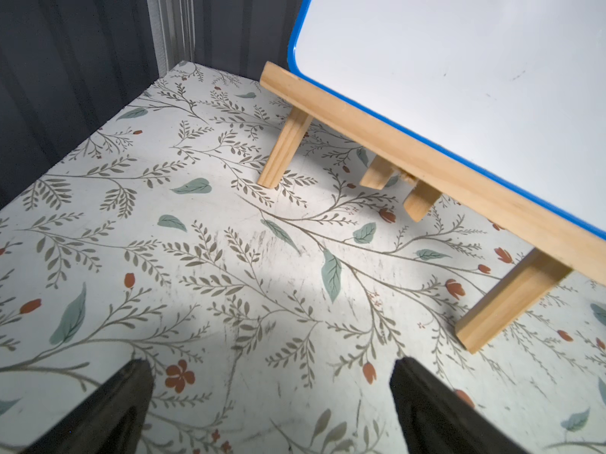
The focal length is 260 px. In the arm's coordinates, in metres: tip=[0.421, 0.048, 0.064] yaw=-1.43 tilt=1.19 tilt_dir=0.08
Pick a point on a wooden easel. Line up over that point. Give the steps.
Wooden easel: pixel (417, 170)
Going straight down, the gripper lands at: (255, 396)
Error right in the picture ≈ 0.082 m
Error up in the picture ≈ 0.091 m
Picture right, in the arm's axes = (cos(yaw), sin(yaw)) = (cos(-1.43), sin(-1.43)) = (0.140, -0.990)
Picture up, in the arm's axes = (-sin(yaw), cos(yaw)) = (0.990, 0.140)
Move = error right × picture right + error up × picture up = 0.082 × (0.140, -0.990) + 0.091 × (0.990, 0.140) = (0.102, -0.068) m
New position = tip + move = (0.421, 0.048) + (0.102, -0.068) = (0.523, -0.020) m
Distance to move = √(0.102² + (-0.068)²) = 0.123 m
Lined up before the move (within 0.02 m)? 0.123 ≥ 0.02, so no
